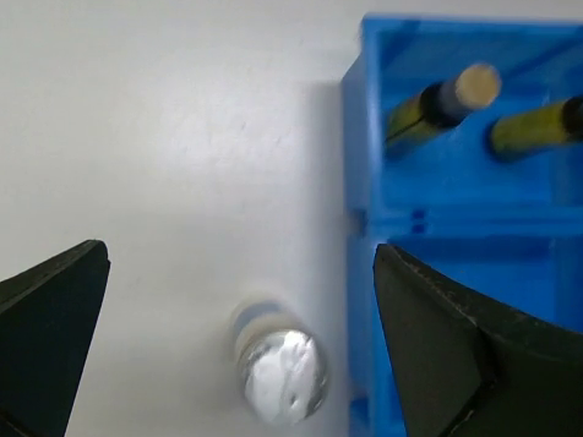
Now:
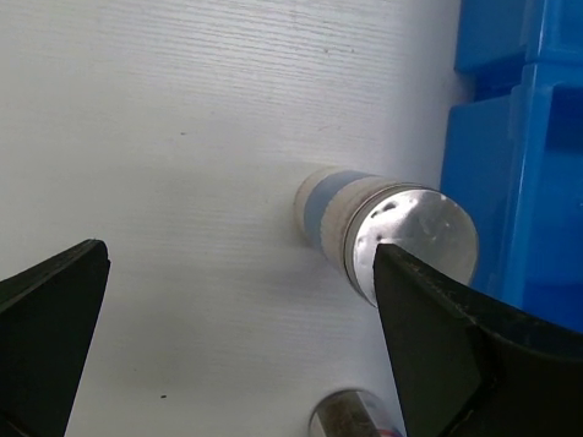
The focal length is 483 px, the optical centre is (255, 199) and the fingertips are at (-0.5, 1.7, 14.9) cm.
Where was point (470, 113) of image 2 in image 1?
[354, 246]
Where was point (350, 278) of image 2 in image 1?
[253, 406]
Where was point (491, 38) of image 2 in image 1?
[357, 191]
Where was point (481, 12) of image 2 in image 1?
[351, 170]
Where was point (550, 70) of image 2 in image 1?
[381, 228]
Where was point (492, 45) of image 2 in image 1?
[357, 199]
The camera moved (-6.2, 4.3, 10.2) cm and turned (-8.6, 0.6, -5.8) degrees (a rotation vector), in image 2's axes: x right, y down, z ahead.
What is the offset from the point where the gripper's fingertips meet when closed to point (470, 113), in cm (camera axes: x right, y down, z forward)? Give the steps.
Same point in image 1: (354, 246)
Lens distortion: small
With the camera's turn undone = (354, 246) rotated by (8.6, -0.6, 5.8) degrees = (347, 183)
Disparity in x = 347 − 470 = -123 px
Pixels from centre = 347 − 255 = 92 px
Depth = (focal length × move right − pixels from centre × move ahead) ÷ disparity = (483 × (-6.2) − 92 × 10.2) ÷ (-123) = (-2994.6 − 938.4) ÷ (-123) = -3933 ÷ (-123) = 32.0 cm
Right of the camera ≈ 14.4 cm
Down from the camera ≈ -5.8 cm
From the fingertips = (right, down, depth) − fingertips = (14.4, -5.8, 32.0) − (-0.5, 1.7, 14.9) = (14.9, -7.5, 17.1) cm
Between the fingers? no
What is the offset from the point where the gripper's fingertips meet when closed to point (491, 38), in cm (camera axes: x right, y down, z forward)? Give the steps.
Same point in image 1: (357, 191)
Lens distortion: small
With the camera's turn undone = (357, 191) rotated by (8.6, -0.6, 5.8) degrees = (357, 128)
Disparity in x = 357 − 491 = -134 px
Pixels from centre = 357 − 255 = 102 px
Depth = (focal length × move right − pixels from centre × move ahead) ÷ disparity = (483 × (-6.2) − 102 × 10.2) ÷ (-134) = (-2994.6 − 1040.4) ÷ (-134) = -4035 ÷ (-134) = 30.1 cm
Right of the camera ≈ 14.9 cm
Down from the camera ≈ -10.1 cm
From the fingertips = (right, down, depth) − fingertips = (14.9, -10.1, 30.1) − (-0.5, 1.7, 14.9) = (15.4, -11.8, 15.2) cm
Between the fingers? no
